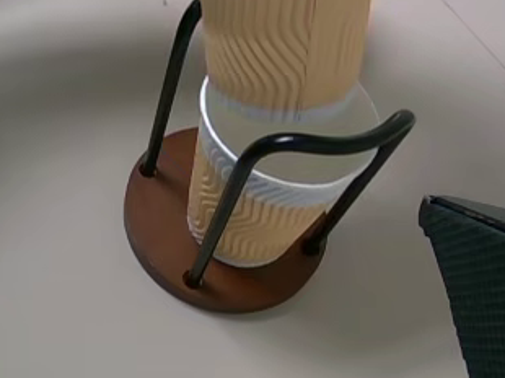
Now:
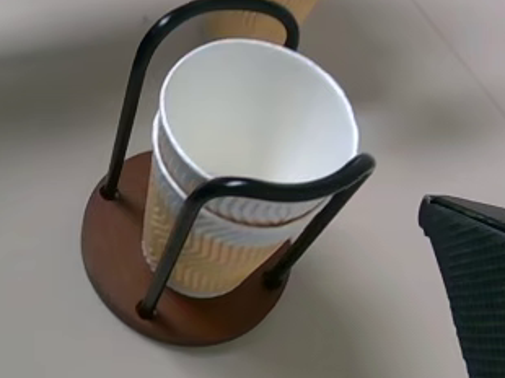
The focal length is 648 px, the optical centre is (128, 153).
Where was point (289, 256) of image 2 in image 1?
[325, 225]
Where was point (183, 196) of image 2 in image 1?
[234, 159]
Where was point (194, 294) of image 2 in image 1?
[240, 263]
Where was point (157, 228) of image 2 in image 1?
[205, 198]
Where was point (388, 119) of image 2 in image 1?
[410, 92]
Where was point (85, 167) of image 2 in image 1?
[127, 144]
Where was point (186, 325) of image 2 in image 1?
[232, 292]
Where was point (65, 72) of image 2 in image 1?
[95, 59]
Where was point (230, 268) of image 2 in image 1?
[276, 231]
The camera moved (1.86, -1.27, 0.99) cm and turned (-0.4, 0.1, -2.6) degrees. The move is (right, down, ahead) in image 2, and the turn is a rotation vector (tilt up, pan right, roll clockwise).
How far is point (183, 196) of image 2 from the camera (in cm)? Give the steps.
In image 1: (234, 159)
Lens distortion: small
With the camera's turn undone = (234, 159) rotated by (0.4, -0.1, 2.6) degrees = (233, 159)
Shift in x = 233 - 183 = 50 px
Pixels from centre = 233 - 128 = 105 px
Depth = (focal length * move right - pixels from centre * move ahead) / shift = (648 * 1.86 - 105 * 0.99) / 50 = (1205.28 - 103.95) / 50 = 1101.33 / 50 = 22.0 cm
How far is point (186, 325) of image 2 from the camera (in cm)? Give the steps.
In image 1: (232, 292)
Lens distortion: small
With the camera's turn undone = (232, 292) rotated by (0.4, -0.1, 2.6) degrees = (224, 292)
Shift in x = 224 - 186 = 38 px
Pixels from centre = 224 - 128 = 96 px
Depth = (focal length * move right - pixels from centre * move ahead) / shift = (648 * 1.86 - 96 * 0.99) / 38 = (1205.28 - 95.04) / 38 = 1110.24 / 38 = 29.2 cm
